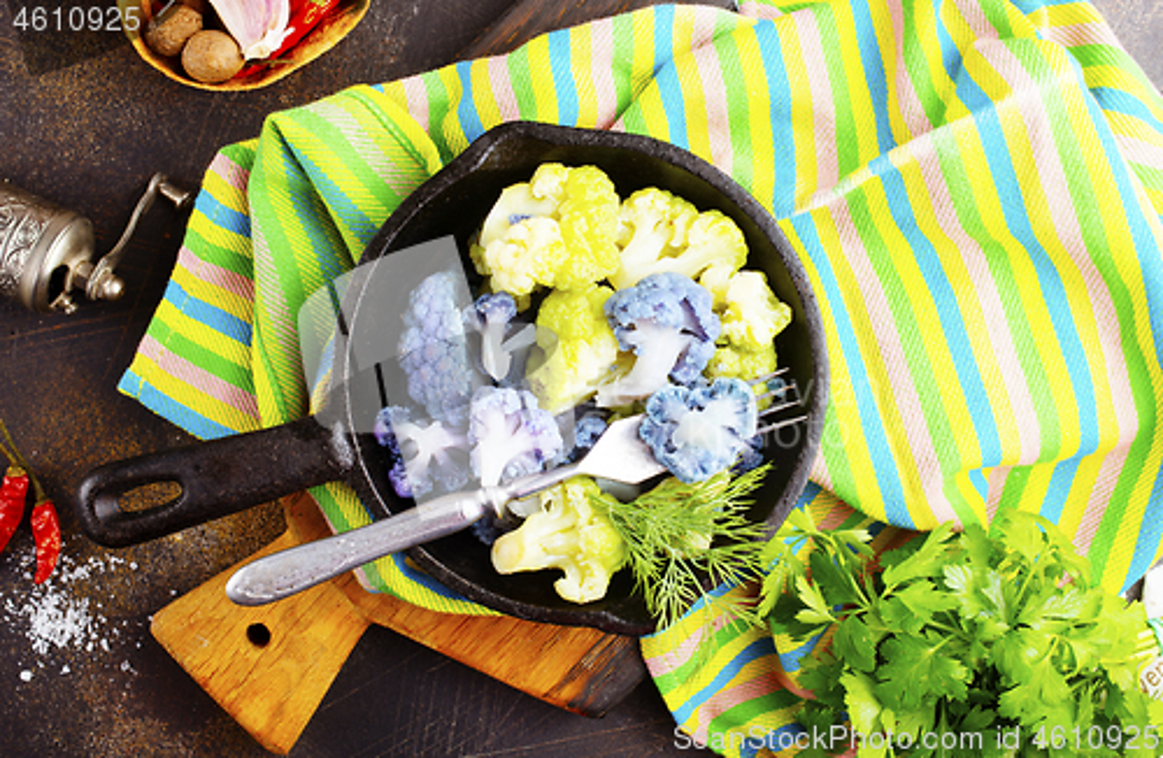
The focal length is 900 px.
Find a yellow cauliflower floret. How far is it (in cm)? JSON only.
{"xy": [566, 542], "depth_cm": 31.4}
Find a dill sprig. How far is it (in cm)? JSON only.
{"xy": [691, 542], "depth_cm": 30.8}
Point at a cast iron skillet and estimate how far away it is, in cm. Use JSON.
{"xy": [357, 394], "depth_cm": 31.1}
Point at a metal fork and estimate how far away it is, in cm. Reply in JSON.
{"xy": [464, 510], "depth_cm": 28.5}
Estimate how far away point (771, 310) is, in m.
0.311
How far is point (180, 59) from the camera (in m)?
0.373
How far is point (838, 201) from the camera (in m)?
0.365
